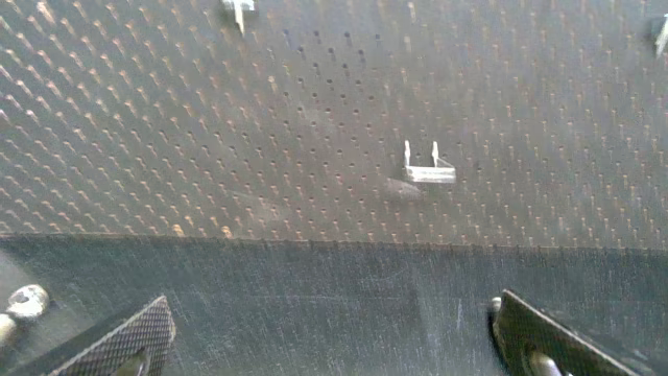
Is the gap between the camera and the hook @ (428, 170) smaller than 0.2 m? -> no
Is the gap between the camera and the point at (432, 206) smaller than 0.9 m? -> yes
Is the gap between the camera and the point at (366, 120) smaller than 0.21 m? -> no
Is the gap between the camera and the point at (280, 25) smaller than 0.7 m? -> yes
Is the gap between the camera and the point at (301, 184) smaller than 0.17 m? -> no
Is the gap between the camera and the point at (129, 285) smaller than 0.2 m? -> no
